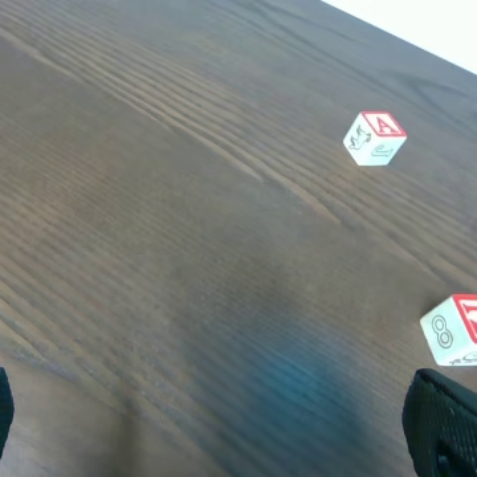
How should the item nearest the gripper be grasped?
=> Gently, by two opposite sides.
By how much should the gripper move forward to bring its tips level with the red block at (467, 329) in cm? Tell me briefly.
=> Roughly 11.5 cm.
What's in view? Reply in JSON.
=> ["white cube with a red letter A on top", "white cube with a number 8 on one side", "dark wood-grain surface", "dark gripper fingers"]
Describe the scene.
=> Two small white cubes with red-bordered faces and printed symbols sit on a dark wood-grain surface, both toward the right. The dark tips of a gripper show at the lower left and lower right edges. A bright white area fills the top right corner.
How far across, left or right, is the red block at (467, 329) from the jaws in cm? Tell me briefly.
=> 14.2 cm to the right, approximately.
